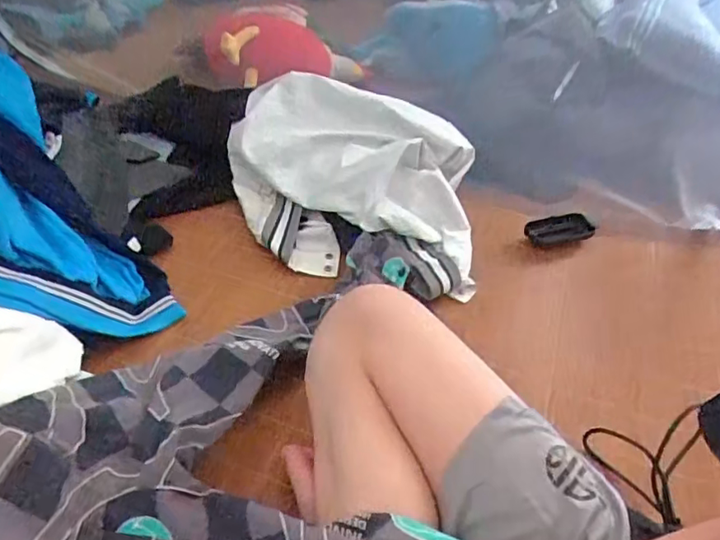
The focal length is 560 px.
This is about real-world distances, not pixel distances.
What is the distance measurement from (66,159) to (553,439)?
2.312 ft

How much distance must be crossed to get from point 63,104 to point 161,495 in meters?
0.64

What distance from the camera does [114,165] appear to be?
0.88m

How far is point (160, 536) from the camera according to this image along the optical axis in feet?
1.58

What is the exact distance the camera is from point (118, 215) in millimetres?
760

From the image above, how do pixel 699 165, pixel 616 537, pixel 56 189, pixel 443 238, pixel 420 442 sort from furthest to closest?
pixel 699 165 > pixel 443 238 > pixel 56 189 > pixel 420 442 > pixel 616 537

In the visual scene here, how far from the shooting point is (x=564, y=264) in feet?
2.85

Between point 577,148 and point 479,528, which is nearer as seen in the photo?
point 479,528

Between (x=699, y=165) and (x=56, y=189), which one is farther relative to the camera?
(x=699, y=165)

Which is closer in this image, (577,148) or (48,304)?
(48,304)

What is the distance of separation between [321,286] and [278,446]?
0.28 meters

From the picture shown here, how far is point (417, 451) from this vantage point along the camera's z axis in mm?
486

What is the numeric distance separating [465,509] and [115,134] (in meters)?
0.82

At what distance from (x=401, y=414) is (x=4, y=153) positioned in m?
0.54

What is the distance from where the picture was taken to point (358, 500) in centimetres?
46.7

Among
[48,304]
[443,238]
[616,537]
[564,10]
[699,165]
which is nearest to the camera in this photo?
[616,537]

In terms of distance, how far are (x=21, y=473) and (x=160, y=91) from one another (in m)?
0.76

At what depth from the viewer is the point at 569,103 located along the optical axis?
1092 mm

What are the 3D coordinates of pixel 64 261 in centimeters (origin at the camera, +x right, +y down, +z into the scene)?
(-33.8, -1.0, 63.6)

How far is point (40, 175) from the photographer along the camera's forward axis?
670 mm

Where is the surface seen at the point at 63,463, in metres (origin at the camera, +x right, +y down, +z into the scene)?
(-0.253, 0.165, 0.475)

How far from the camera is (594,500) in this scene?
0.44m

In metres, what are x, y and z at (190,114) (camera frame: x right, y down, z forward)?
(-0.307, -0.283, 1.010)
